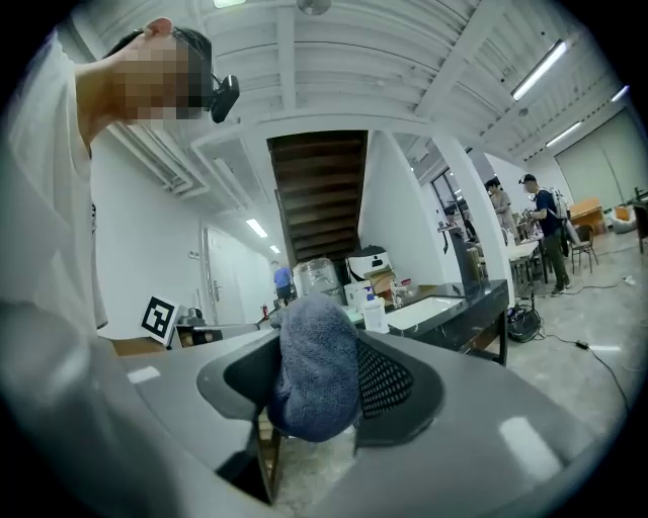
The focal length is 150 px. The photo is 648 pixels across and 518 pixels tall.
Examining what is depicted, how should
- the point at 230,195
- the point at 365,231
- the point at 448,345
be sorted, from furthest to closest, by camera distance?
the point at 365,231 > the point at 230,195 > the point at 448,345

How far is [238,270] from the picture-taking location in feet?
9.985

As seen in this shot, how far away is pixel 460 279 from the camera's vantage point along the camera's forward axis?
55.11 inches

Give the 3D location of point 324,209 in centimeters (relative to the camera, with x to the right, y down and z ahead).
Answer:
(5.5, -74.2, 243.9)

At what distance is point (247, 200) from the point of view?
2.325 metres

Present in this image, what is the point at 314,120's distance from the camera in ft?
4.133

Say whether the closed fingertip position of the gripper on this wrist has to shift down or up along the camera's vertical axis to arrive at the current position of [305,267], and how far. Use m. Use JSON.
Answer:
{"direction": "down", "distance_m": 0.105}

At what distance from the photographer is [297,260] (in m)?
2.920

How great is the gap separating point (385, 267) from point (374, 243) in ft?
2.447

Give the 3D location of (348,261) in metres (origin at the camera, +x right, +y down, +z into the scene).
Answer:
(0.385, 0.088, 2.102)

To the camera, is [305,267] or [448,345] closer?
[448,345]

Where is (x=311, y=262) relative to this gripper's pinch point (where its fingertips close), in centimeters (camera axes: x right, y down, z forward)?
(-11.8, 4.0, 183.3)

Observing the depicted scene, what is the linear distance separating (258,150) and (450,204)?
769.9cm

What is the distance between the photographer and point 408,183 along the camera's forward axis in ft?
4.657

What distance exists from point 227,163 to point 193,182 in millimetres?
499

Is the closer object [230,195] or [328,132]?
[328,132]

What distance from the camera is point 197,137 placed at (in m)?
0.985

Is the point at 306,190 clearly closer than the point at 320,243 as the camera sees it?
Yes

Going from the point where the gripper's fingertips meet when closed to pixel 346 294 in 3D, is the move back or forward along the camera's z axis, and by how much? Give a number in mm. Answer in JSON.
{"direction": "forward", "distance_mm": 1653}

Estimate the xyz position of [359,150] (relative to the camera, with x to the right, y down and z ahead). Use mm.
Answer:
(534, -1448, 1831)

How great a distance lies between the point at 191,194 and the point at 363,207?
261.2cm

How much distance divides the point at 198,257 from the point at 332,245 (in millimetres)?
2324

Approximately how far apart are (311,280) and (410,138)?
20.374 ft

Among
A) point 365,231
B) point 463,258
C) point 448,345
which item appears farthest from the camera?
point 365,231

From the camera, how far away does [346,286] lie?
1732 mm

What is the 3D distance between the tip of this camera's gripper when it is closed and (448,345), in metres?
0.665

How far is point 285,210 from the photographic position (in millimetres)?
2189
